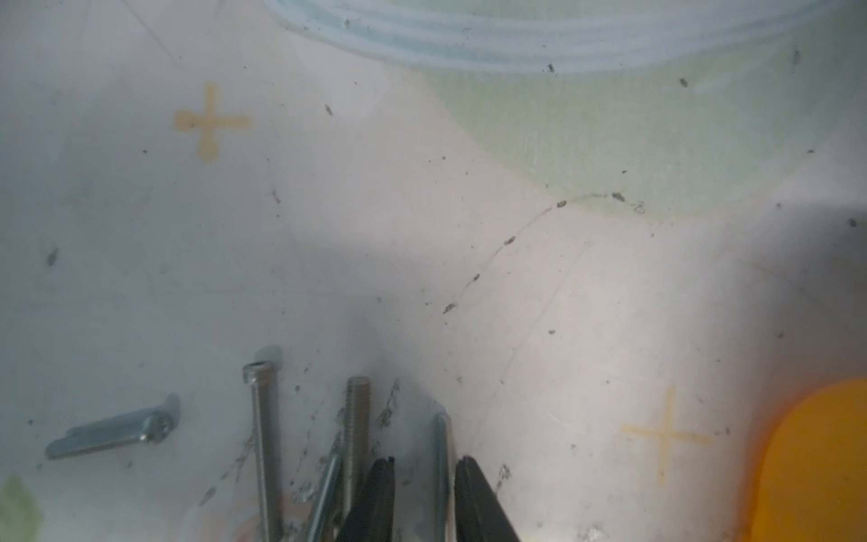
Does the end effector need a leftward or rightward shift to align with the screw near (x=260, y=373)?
Left.
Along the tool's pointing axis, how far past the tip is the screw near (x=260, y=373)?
1.1 centimetres.
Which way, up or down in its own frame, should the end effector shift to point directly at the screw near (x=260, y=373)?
Up.
